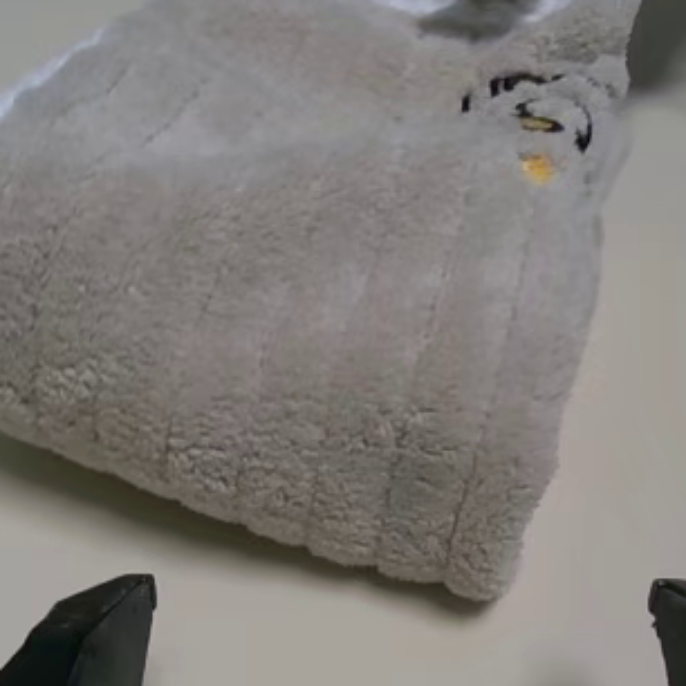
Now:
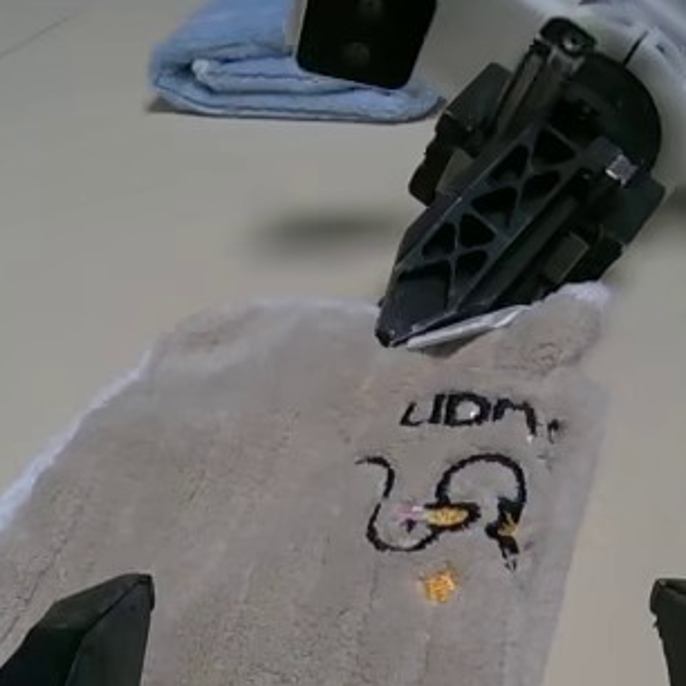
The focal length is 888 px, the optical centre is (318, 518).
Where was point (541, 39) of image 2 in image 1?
out of view
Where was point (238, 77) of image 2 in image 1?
out of view
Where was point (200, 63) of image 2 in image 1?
out of view
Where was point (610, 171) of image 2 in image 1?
out of view
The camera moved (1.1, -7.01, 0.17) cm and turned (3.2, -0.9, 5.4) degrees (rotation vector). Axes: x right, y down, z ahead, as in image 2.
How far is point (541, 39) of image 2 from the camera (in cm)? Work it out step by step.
In image 1: out of view, so can't triangulate
Depth ~ 27.6 cm
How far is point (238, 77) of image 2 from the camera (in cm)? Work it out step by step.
In image 1: out of view, so can't triangulate
Depth ~ 47.2 cm
